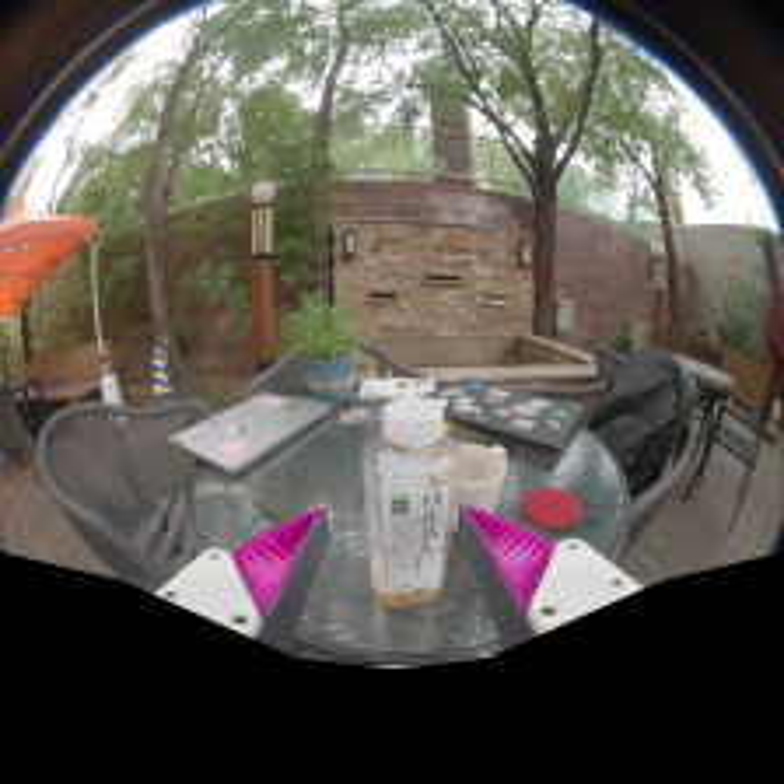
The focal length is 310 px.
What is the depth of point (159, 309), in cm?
227.7
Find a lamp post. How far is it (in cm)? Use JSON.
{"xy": [264, 285], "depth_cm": 226.6}
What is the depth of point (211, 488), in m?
0.389
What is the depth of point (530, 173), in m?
3.032
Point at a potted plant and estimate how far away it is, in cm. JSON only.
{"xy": [323, 337], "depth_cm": 68.7}
